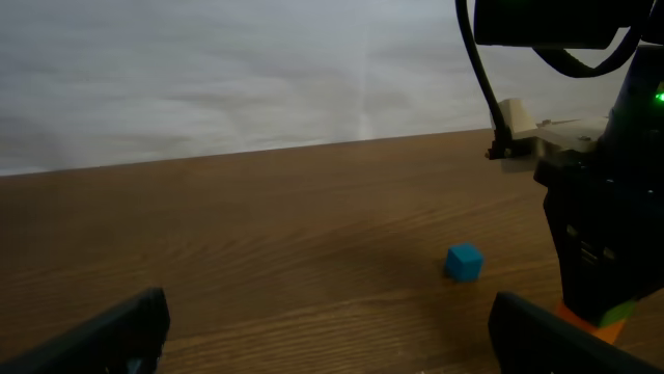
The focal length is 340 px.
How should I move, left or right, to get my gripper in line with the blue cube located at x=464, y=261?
The blue cube located at x=464, y=261? right.

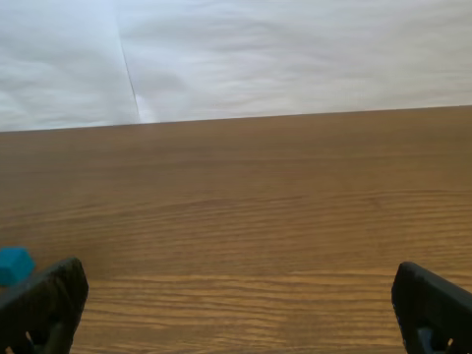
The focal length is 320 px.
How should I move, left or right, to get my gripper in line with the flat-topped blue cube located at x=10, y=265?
The flat-topped blue cube located at x=10, y=265? left.

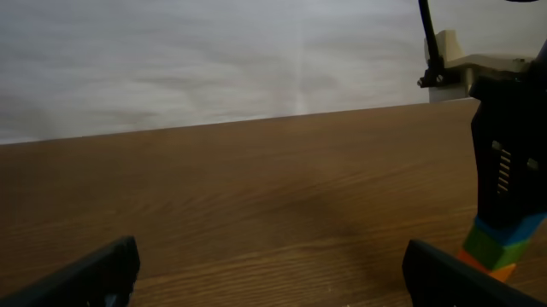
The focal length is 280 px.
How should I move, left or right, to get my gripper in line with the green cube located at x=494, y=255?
The green cube located at x=494, y=255? right.

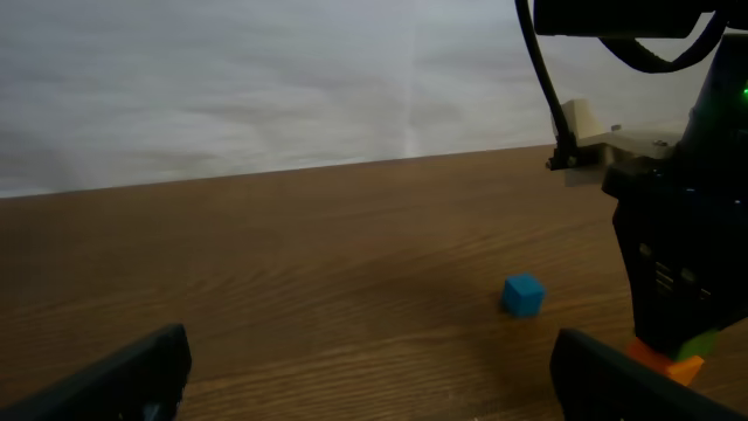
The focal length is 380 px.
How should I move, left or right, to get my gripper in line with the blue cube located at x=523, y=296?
The blue cube located at x=523, y=296? right.

